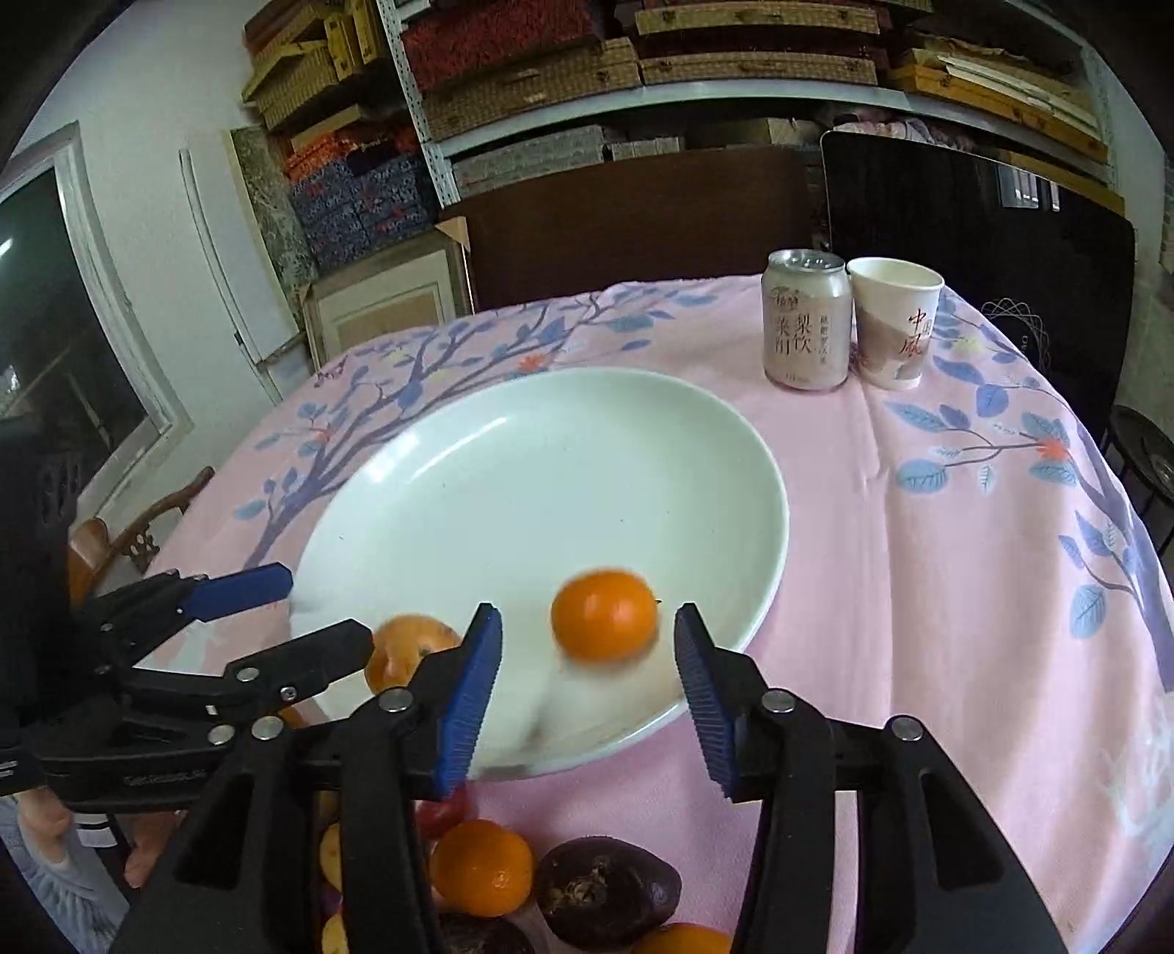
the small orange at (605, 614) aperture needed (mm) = 40
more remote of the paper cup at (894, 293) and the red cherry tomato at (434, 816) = paper cup
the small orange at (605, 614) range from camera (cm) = 16
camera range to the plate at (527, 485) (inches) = 11
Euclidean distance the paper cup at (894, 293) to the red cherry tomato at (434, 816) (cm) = 36
